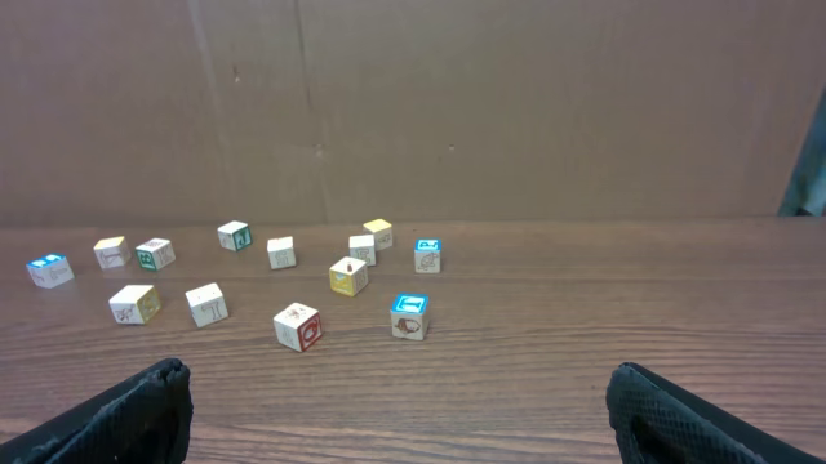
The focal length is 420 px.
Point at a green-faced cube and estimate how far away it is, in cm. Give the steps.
Pixel: (234, 232)
Opposite edges: (220, 243), (249, 229)
Apparent size = √((249 - 220)² + (243 - 229)²) = 32 px
Actual size ≈ 4.3 cm
Distance = focal length × actual size / apparent size = 420 × 4.3 / 32 = 56.4 cm
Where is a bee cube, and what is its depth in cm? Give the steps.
Pixel: (408, 311)
Opposite edges: (409, 294), (409, 338)
Apparent size = 338 - 294 = 44 px
Actual size ≈ 4.1 cm
Distance = focal length × actual size / apparent size = 420 × 4.1 / 44 = 39.1 cm
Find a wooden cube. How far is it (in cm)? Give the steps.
Pixel: (297, 322)
Opposite edges: (280, 340), (316, 311)
Apparent size = √((316 - 280)² + (340 - 311)²) = 46 px
Actual size ≈ 4.4 cm
Distance = focal length × actual size / apparent size = 420 × 4.4 / 46 = 40.2 cm
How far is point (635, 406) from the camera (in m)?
0.085
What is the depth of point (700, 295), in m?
0.430
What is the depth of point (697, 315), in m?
0.402
